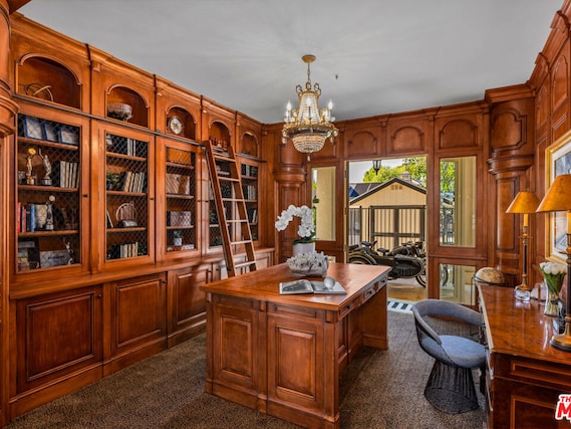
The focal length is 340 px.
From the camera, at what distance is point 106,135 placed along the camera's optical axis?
325 cm

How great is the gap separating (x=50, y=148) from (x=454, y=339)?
370 centimetres

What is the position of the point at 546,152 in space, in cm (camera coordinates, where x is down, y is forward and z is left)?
(-55, 297, -229)

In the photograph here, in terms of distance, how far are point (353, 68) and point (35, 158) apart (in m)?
3.05

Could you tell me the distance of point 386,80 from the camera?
3761mm

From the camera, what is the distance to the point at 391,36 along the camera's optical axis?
281cm

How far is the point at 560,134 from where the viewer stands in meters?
2.82

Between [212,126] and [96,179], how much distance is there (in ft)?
6.94

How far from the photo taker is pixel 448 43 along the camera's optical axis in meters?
2.94

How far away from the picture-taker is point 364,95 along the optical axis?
14.0 ft

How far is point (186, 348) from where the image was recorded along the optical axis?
11.9 feet

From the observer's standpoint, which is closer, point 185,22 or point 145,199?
point 185,22

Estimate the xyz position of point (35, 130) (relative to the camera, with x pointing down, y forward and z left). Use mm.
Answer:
(-690, 2730, 2045)

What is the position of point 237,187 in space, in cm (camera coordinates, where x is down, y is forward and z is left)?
(-39, 482, 69)

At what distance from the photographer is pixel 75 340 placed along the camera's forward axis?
2756mm

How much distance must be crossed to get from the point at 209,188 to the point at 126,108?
1.43m

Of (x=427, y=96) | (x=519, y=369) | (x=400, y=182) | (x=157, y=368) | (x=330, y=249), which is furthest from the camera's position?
(x=400, y=182)

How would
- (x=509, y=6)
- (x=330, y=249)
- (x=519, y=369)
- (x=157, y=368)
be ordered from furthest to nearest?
1. (x=330, y=249)
2. (x=157, y=368)
3. (x=509, y=6)
4. (x=519, y=369)

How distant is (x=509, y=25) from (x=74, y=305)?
4.17 meters

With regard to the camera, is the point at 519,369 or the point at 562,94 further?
the point at 562,94

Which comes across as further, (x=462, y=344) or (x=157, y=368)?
(x=157, y=368)

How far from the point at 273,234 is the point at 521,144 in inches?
142

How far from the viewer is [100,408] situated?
2501mm
